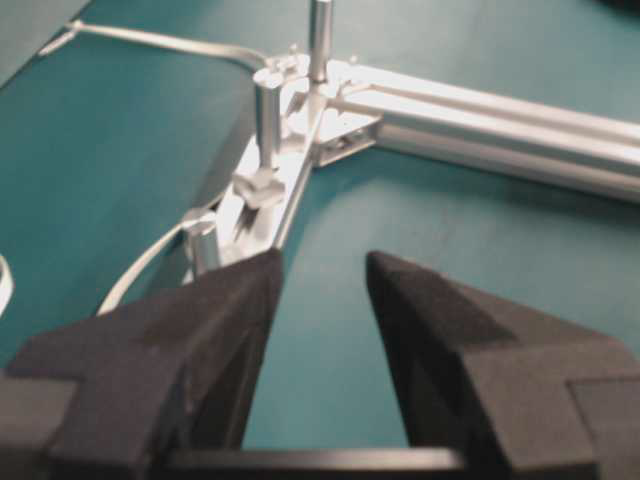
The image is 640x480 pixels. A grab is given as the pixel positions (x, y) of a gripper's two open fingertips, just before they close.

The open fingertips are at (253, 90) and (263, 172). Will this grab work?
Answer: Yes

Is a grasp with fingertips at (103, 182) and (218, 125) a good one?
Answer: No

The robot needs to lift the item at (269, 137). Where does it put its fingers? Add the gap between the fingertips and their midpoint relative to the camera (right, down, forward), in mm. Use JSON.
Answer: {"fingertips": [[231, 143], [307, 138]], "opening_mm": 34, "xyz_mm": [-18, -43, 284]}

